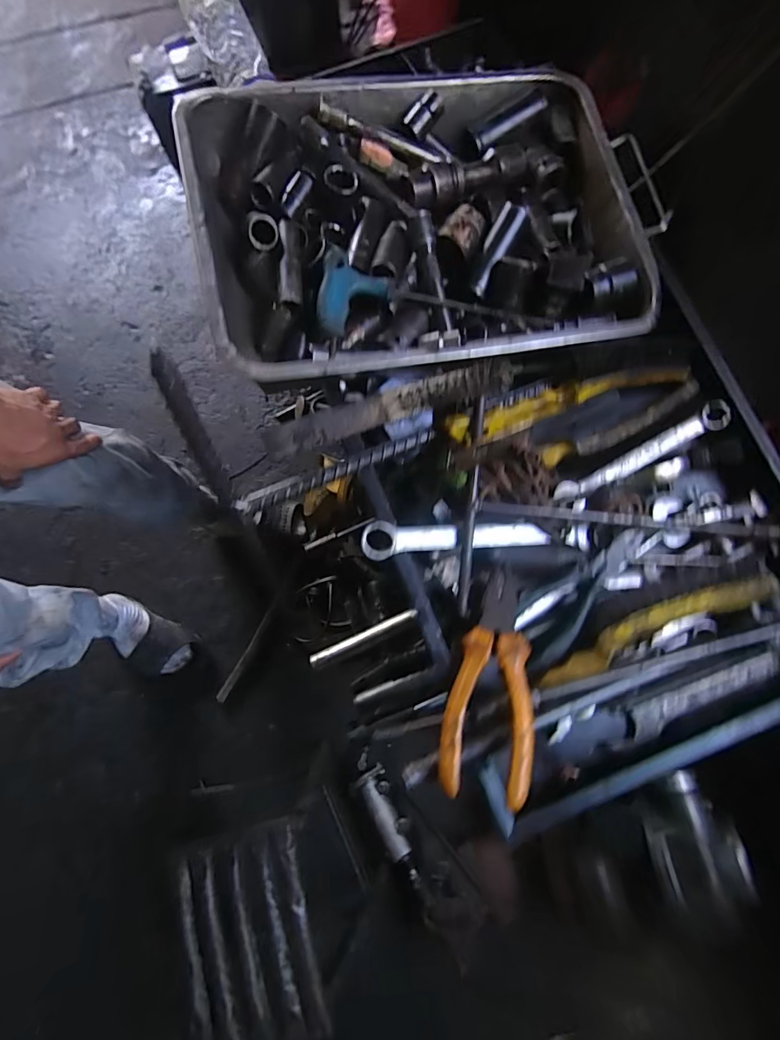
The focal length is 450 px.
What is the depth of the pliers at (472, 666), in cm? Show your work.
Opposite edges: (496, 570), (517, 812)
Actual span across the line of sight ≈ 18.8 cm
Apparent span = √((517 - 496)² + (812 - 570)²) = 243 px
Depth = focal length × actual span / apparent span = 450 × 18.8 / 243 = 34.8 cm
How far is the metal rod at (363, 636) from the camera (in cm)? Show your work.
Opposite edges: (311, 665), (417, 615)
Actual span across the line of sight ≈ 16.0 cm
Apparent span = √((417 - 311)² + (665 - 615)²) = 117 px
Depth = focal length × actual span / apparent span = 450 × 16.0 / 117 = 61.5 cm
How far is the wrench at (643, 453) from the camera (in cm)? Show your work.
Opposite edges: (559, 501), (730, 408)
Actual span across the line of sight ≈ 17.0 cm
Apparent span = √((730 - 559)² + (501 - 408)²) = 195 px
Depth = focal length × actual span / apparent span = 450 × 17.0 / 195 = 39.2 cm
